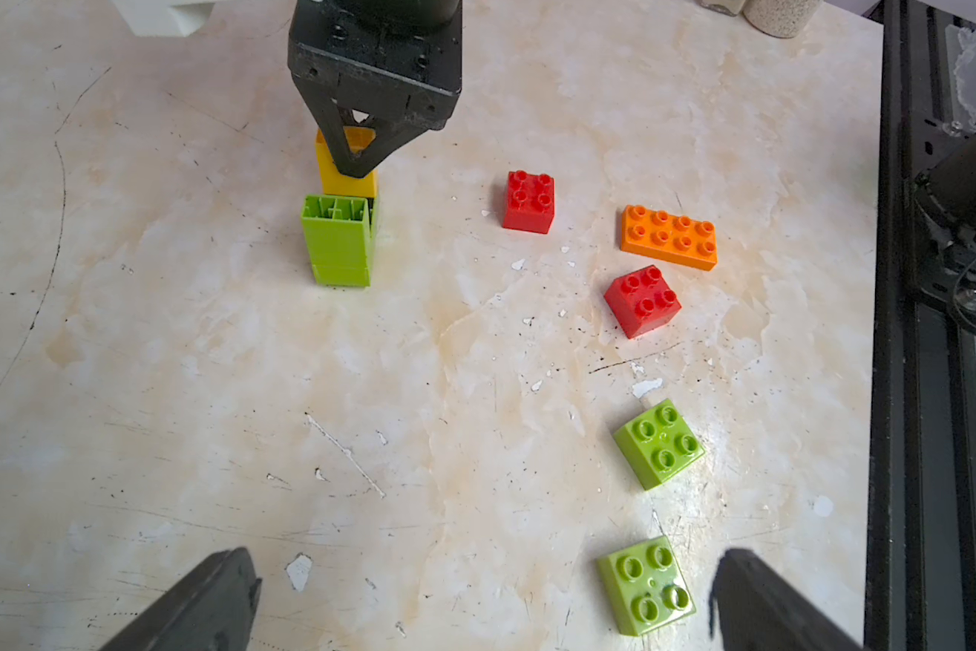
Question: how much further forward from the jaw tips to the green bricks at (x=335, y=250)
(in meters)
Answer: 0.191 m.

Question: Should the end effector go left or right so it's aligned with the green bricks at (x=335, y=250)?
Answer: Easy: left.

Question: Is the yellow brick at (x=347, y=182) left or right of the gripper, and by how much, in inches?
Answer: Estimate: 2.9 in left.

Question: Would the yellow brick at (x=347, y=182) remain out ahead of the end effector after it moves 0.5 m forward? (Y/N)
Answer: N

